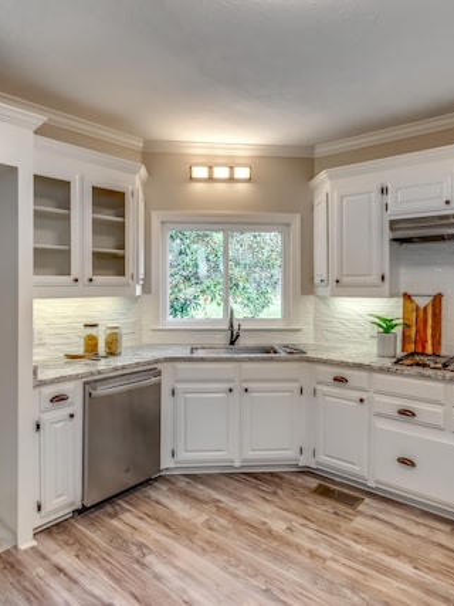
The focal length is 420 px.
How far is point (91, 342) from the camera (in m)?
3.23
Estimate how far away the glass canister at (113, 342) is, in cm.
328.5
